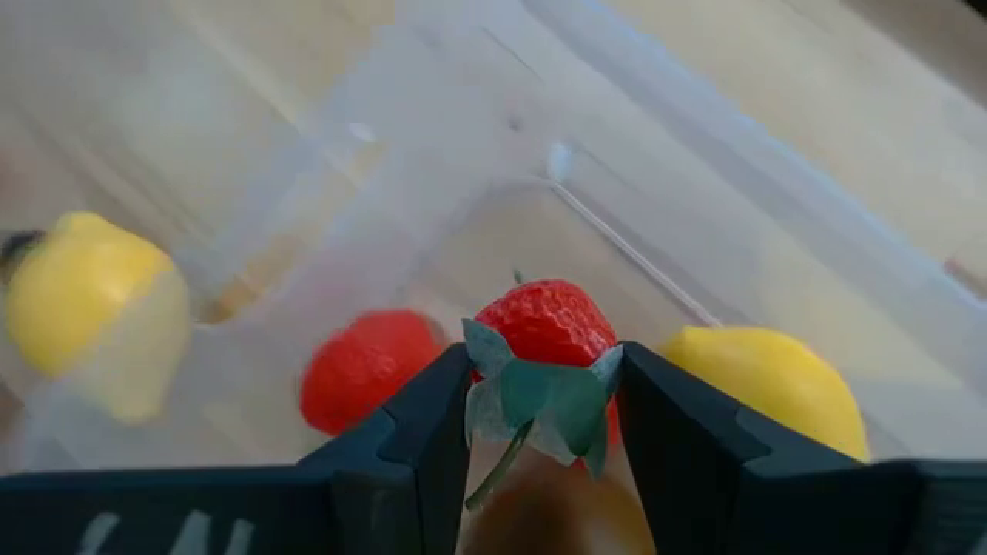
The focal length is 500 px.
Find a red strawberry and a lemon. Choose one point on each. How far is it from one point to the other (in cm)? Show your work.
Red strawberry: pixel (546, 316), depth ≈ 9.8 cm
Lemon: pixel (751, 361), depth ≈ 12.5 cm
Difference across the image ≈ 5.5 cm
Depth difference = 12.5 - 9.8 = 2.7 cm
Straight-line distance = sqrt(difference across the image^2 + depth difference^2) = sqrt(5.5^2 + 2.7^2) = 6.1 cm
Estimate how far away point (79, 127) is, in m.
0.181
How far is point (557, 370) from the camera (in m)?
0.095
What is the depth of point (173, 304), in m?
0.154
